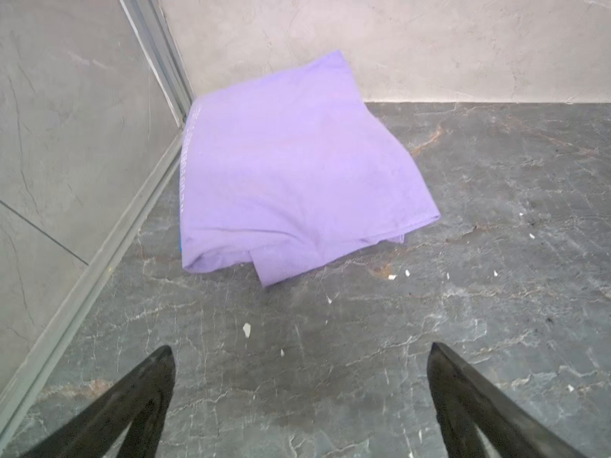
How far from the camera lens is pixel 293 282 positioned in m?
0.23

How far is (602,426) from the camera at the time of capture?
6.42 inches

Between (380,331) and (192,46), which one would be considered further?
(192,46)

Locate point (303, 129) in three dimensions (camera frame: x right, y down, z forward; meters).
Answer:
(-0.002, -0.104, 0.282)

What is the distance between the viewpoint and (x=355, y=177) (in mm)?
237

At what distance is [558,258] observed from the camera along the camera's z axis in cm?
22.5

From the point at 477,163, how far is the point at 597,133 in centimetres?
16.0

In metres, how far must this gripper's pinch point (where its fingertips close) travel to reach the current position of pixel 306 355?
0.11

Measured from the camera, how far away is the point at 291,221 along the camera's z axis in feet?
0.74

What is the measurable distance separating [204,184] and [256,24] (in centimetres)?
24.9

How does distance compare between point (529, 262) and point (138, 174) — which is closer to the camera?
point (529, 262)

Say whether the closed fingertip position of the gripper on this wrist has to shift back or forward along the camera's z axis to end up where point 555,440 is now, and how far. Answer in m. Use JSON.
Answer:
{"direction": "back", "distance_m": 0.040}

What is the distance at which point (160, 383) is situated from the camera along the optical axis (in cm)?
8.8

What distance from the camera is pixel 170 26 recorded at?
357 millimetres

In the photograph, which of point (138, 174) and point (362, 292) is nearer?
point (362, 292)

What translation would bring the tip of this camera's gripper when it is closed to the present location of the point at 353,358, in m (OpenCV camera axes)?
(0.036, 0.042, 0.096)

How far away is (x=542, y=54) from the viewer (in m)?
0.33

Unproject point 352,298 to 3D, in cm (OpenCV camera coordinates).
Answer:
(3.9, 5.4, 21.7)

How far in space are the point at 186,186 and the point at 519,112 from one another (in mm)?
428

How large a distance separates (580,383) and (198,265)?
0.28 meters

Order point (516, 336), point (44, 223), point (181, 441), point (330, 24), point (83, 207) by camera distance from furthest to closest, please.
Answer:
point (330, 24) > point (83, 207) > point (44, 223) > point (516, 336) > point (181, 441)

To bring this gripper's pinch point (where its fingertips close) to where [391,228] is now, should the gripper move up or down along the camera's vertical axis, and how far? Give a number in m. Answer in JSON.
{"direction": "up", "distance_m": 0.048}

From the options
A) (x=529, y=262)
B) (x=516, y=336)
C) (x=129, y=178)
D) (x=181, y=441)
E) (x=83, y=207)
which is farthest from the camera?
(x=129, y=178)

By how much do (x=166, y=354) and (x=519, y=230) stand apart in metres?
0.29

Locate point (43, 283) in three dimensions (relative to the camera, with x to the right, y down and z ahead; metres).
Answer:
(-0.271, 0.053, 0.264)

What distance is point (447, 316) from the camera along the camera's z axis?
0.20 metres

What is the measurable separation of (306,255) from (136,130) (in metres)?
0.32
